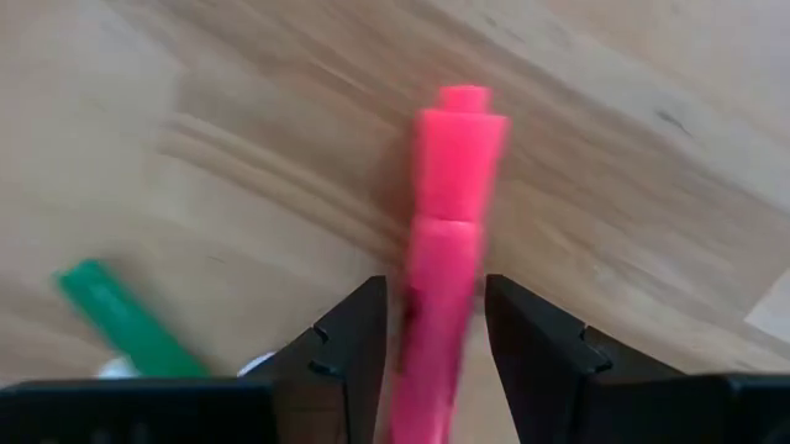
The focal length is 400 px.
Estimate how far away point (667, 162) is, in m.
0.106
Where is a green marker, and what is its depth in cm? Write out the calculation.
Location: (96, 294)
Edge pixels: (112, 345), (147, 312)
Span in the image = sqrt((147 - 112)^2 + (345 - 312)^2) = 48 px
Real span: about 1.2 cm
Depth = focal length * real span / span in the image = 400 * 1.2 / 48 = 10.0 cm
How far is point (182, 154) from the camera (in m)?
0.099
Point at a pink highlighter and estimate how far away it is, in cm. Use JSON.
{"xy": [462, 131], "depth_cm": 9.1}
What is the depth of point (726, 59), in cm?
9.8
